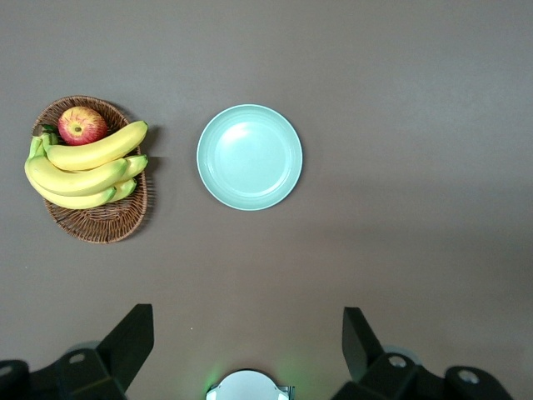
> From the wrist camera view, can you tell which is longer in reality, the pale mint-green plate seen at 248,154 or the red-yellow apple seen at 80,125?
The pale mint-green plate
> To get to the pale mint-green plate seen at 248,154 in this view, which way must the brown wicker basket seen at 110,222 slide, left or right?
Right
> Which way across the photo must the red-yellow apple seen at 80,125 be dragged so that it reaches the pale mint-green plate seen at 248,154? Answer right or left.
Right
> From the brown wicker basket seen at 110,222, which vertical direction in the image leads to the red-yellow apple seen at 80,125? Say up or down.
Up
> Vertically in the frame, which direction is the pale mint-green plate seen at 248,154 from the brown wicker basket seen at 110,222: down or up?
Up
